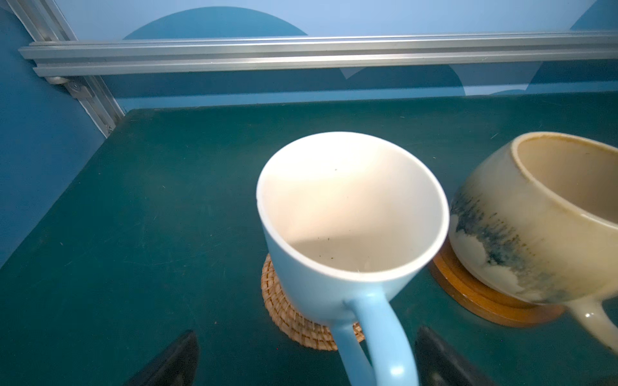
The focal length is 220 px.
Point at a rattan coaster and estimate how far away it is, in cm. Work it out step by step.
Pixel: (312, 334)
Edge pixels: (261, 275), (320, 349)
Size in the image = √((320 - 261)² + (349 - 275)²) = 95 px
Physical size ≈ 6.9 cm
Distance from the camera = focal length × physical size / size in the image = 220 × 6.9 / 95 = 16.0 cm
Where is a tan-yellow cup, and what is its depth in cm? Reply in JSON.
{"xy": [533, 232], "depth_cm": 11.5}
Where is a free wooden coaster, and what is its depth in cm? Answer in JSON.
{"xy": [496, 307], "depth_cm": 16.0}
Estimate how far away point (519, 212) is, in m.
0.120
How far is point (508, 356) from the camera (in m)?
0.151
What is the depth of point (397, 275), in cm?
7.3
